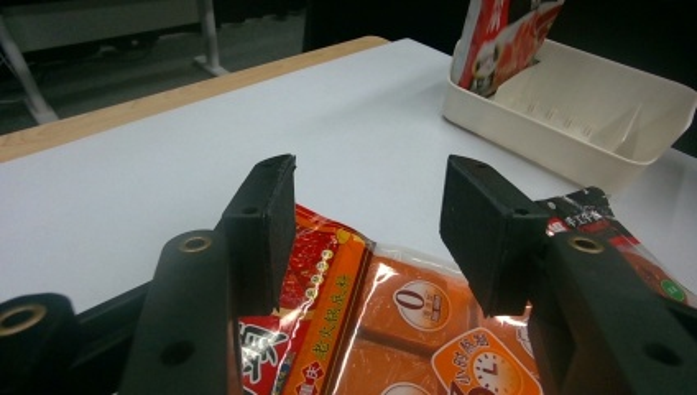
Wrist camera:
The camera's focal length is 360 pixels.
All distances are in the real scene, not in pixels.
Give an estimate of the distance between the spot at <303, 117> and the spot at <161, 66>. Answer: Approximately 1.745 meters.
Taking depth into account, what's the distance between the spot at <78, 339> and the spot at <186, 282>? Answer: I'd say 0.019 meters.
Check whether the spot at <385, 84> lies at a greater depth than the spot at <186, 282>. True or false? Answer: True.
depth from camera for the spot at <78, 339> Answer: I'd estimate 0.059 meters.
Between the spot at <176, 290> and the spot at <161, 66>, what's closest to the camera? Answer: That would be the spot at <176, 290>.
